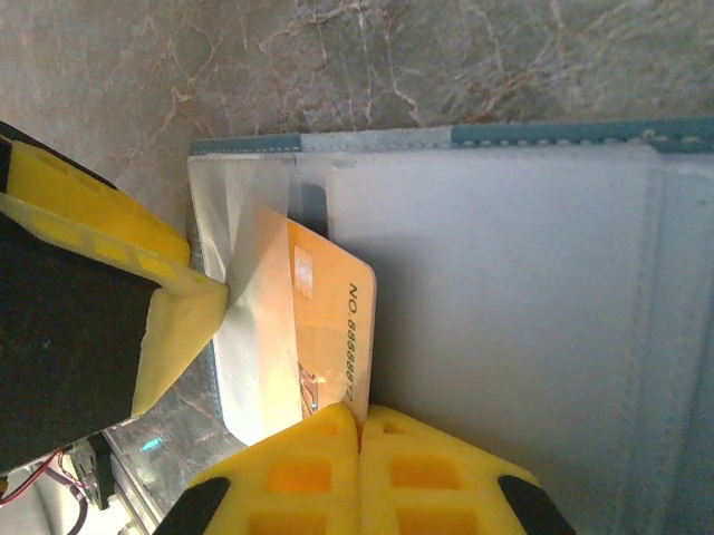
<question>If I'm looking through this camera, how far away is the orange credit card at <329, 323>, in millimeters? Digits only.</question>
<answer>90</answer>
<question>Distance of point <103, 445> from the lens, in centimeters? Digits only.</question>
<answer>32.9</answer>
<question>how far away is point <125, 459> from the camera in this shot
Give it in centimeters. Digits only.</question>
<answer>30.1</answer>
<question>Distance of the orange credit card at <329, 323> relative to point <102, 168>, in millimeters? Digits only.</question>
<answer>181</answer>
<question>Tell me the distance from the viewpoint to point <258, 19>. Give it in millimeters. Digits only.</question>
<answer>111</answer>
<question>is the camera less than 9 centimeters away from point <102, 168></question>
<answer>no</answer>
